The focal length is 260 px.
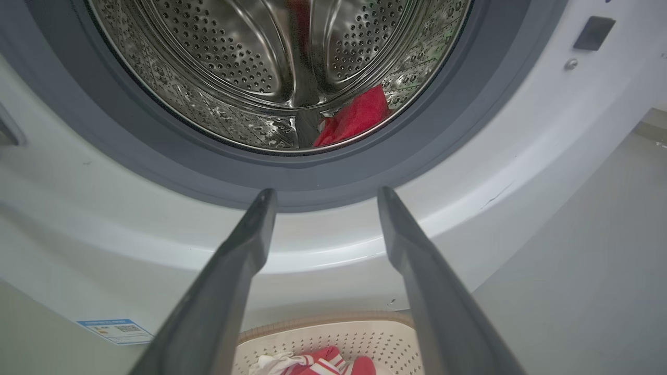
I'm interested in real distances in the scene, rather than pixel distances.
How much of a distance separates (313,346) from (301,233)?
19.8cm

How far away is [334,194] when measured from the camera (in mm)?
247

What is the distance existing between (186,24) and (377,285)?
22.29 inches

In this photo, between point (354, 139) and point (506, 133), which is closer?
point (506, 133)

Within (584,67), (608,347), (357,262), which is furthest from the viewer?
(608,347)

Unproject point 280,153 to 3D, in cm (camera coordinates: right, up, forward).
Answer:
(-6.1, 3.2, 30.3)

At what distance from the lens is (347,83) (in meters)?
0.59

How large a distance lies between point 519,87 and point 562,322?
1.795 feet

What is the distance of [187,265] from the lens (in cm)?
26.3

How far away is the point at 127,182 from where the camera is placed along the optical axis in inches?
8.12

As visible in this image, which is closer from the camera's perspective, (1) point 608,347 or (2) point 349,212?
(2) point 349,212

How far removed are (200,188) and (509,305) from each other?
23.56 inches

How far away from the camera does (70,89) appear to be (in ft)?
0.50

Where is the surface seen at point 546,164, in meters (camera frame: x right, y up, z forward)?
(0.199, 0.015, 0.231)

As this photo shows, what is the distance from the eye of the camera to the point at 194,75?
20.40 inches

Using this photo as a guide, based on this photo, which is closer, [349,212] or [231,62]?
[349,212]

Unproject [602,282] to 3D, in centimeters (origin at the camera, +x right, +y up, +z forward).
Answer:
(60.8, -22.9, 54.0)

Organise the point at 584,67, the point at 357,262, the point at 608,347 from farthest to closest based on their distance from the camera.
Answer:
the point at 608,347
the point at 357,262
the point at 584,67

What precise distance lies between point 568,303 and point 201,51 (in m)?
0.91

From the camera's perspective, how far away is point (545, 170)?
0.23m

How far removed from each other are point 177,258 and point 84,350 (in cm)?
37.3

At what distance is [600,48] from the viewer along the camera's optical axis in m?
0.18

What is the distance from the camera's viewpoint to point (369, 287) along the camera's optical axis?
35.7cm
